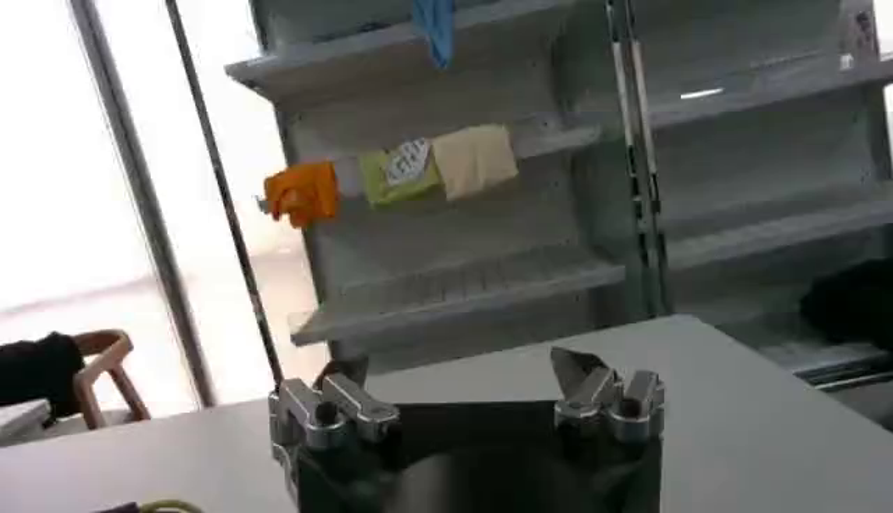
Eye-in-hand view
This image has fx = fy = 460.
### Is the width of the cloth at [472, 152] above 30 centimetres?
No.

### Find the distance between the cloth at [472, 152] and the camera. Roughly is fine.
1.16 metres.

